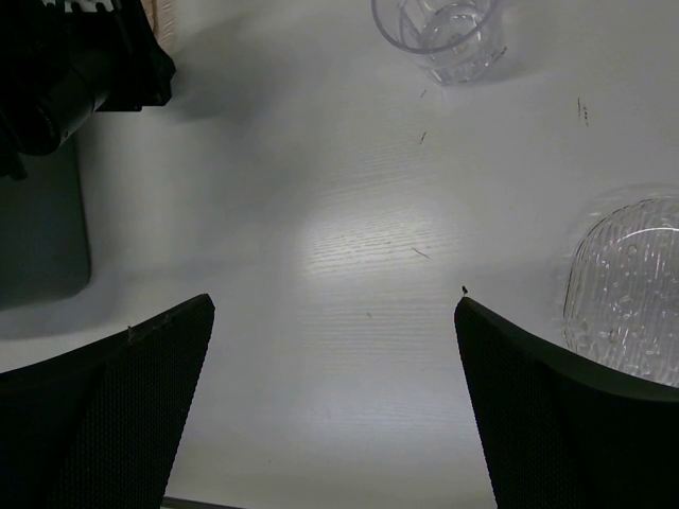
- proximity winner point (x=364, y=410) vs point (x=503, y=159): point (x=503, y=159)
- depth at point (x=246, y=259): 421 mm
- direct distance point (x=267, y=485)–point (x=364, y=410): 141 mm
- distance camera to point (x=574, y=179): 305 mm
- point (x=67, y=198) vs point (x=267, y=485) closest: point (x=267, y=485)
